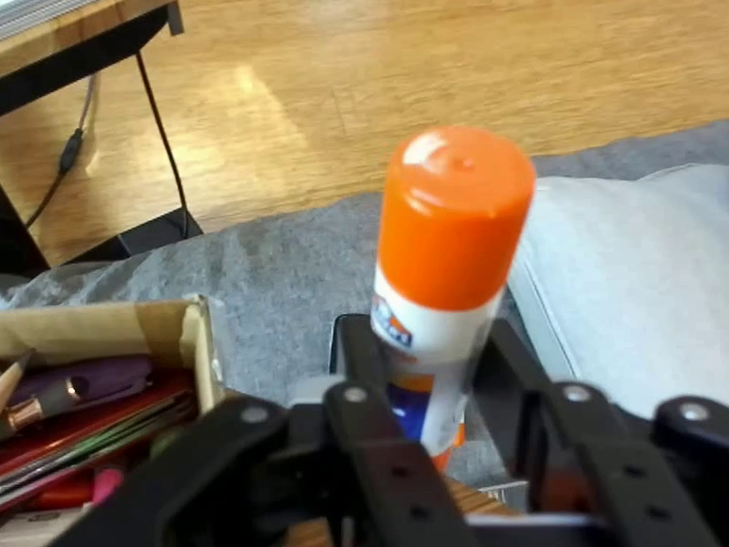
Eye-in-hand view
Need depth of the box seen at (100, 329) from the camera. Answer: Its depth is about 8.5 in.
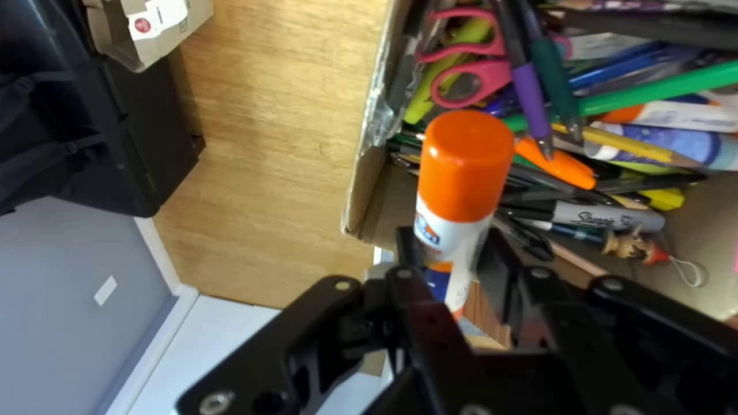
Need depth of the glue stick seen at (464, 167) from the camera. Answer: Its depth is about 4.7 in.
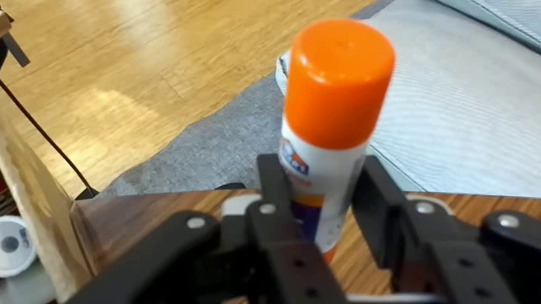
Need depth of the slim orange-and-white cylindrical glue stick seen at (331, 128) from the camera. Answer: Its depth is about 5.3 in.
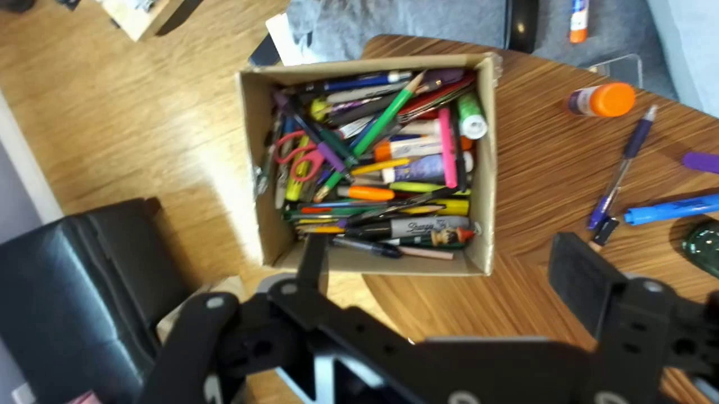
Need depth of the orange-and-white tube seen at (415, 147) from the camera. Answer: Its depth is about 16.8 in.
